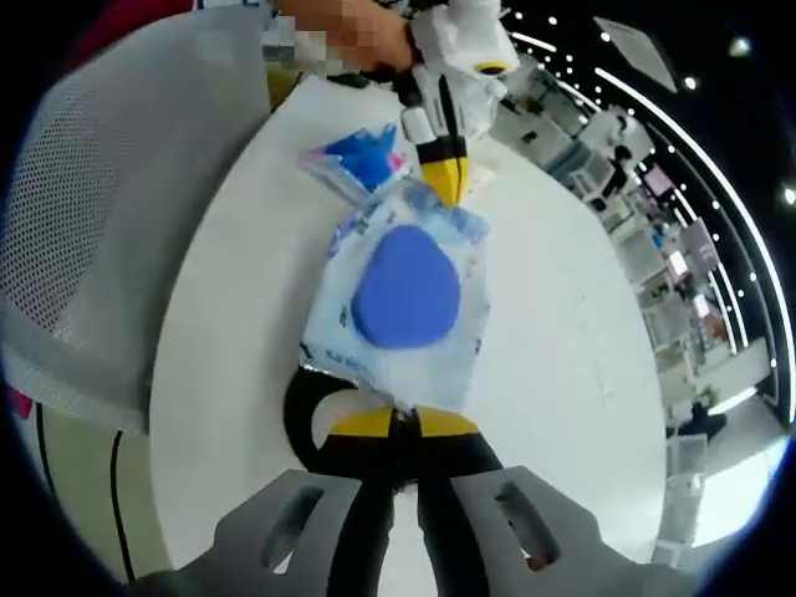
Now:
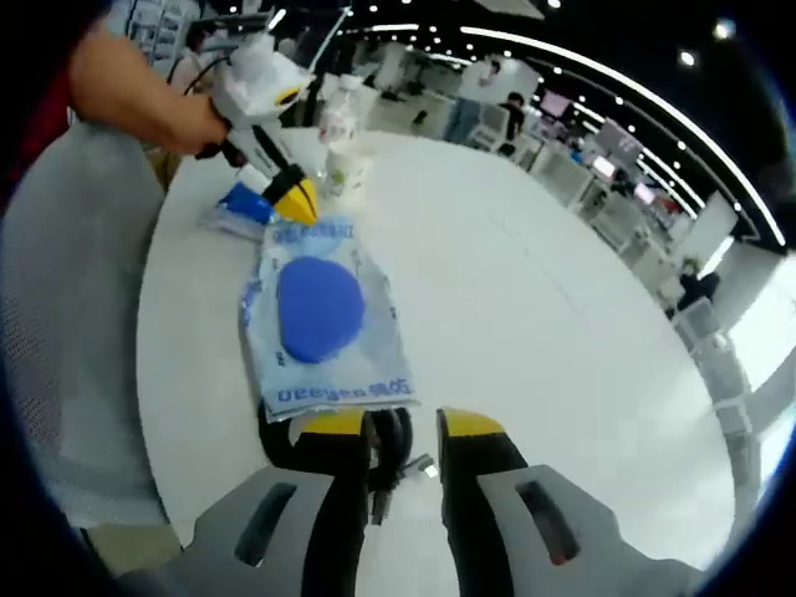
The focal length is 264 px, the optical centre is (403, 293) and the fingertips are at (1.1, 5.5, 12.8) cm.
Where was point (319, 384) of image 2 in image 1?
[372, 369]
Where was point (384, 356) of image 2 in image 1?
[449, 381]
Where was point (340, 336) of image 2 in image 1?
[415, 336]
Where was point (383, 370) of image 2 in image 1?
[441, 393]
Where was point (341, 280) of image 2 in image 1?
[446, 280]
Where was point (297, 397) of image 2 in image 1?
[349, 365]
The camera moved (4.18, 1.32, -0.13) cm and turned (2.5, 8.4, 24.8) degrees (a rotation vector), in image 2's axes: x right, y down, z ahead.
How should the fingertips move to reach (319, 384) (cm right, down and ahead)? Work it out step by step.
In image 1: (372, 369)
Lens distortion: too large to triangulate
Depth: about 17.0 cm
Right of the camera: about -5.9 cm
Down from the camera: about 6.4 cm
Offset = (right, down, depth) - fingertips = (-5.9, 6.4, 17.0) - (1.1, 5.5, 12.8) = (-7.0, 0.9, 4.2) cm
Is that point where the fingertips would close? no
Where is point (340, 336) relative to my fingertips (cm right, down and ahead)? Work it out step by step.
In image 1: (415, 336)
Lens distortion: small
With the camera's turn undone = (415, 336) rotated by (-2.5, -8.4, -24.8) degrees = (397, 347)
Disparity in x = 397 - 340 = 57 px
Pixels from centre = 397 - 403 = -6 px
Depth = (focal length * move right - pixels from centre * move ahead) / disparity = (264 * 4.18 - (-6) * (-0.13)) / 57 = (1103.52 - 0.78) / 57 = 1102.74 / 57 = 19.3 cm
Right of the camera = (x - centre x) * depth / focal length = (340 - 403) * 19.3 / 264 = -4.6 cm
Down from the camera = (y - centre y) * depth / focal length = (336 - 293) * 19.3 / 264 = 3.1 cm
Offset = (right, down, depth) - fingertips = (-4.6, 3.1, 19.3) - (1.1, 5.5, 12.8) = (-5.7, -2.4, 6.5) cm
Is that point where the fingertips would close? no
